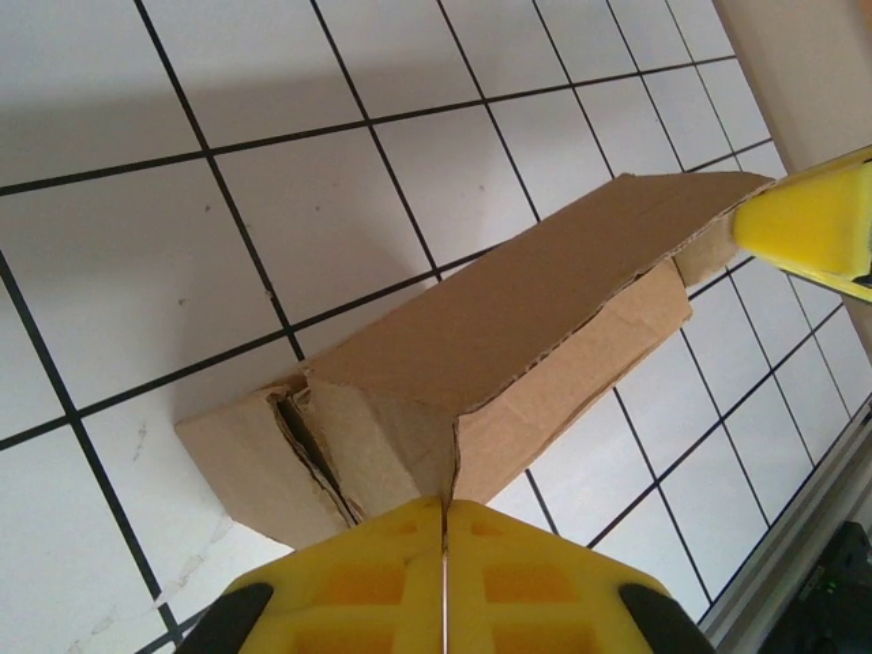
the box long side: 0.22m.
